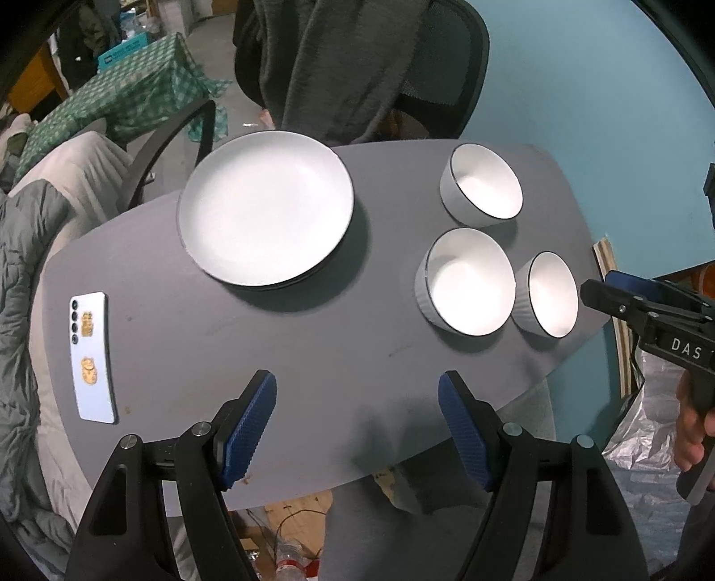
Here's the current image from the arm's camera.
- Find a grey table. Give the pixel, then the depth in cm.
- (313,349), 26.3 centimetres
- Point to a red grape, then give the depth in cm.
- I can't find the red grape in this picture.
